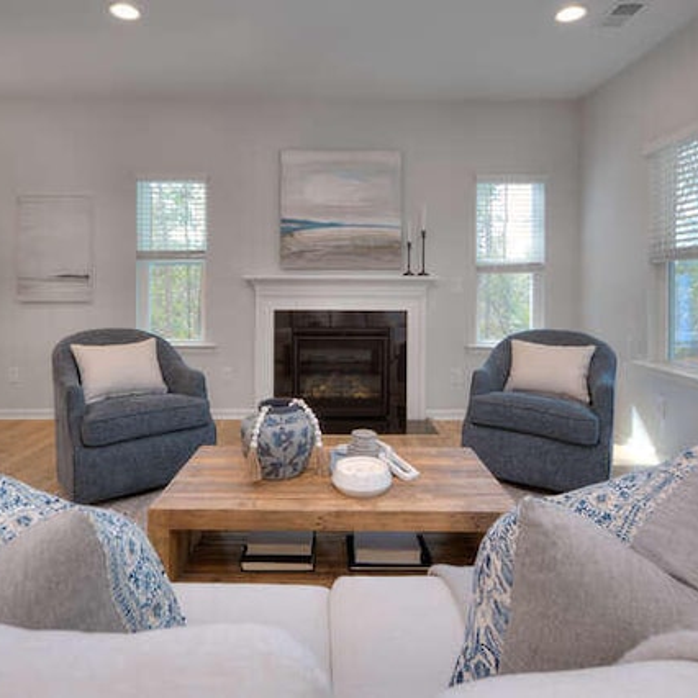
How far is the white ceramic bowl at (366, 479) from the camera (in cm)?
189.6
